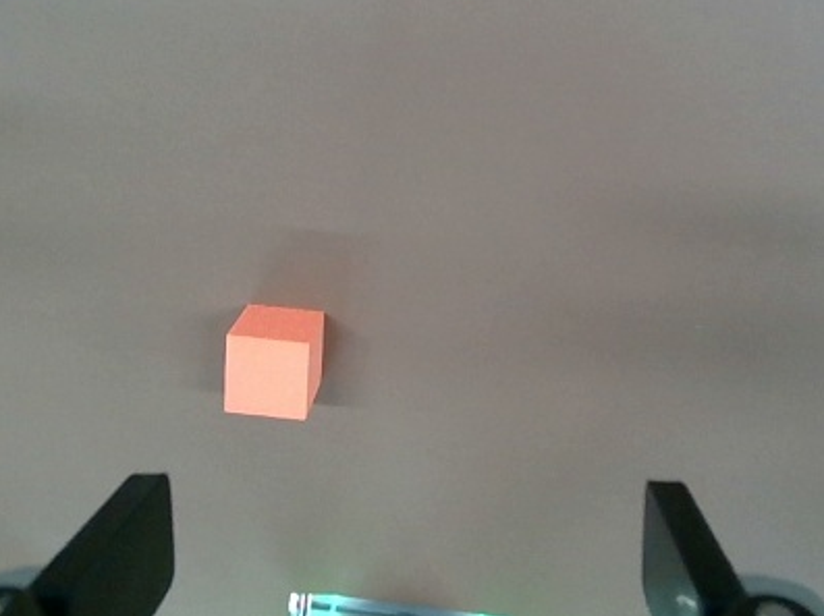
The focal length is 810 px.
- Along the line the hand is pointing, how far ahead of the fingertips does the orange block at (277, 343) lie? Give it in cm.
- 40.2 cm
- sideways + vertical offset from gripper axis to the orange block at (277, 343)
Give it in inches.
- 4.8 in to the left, 3.5 in down
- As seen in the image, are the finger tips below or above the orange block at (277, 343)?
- below
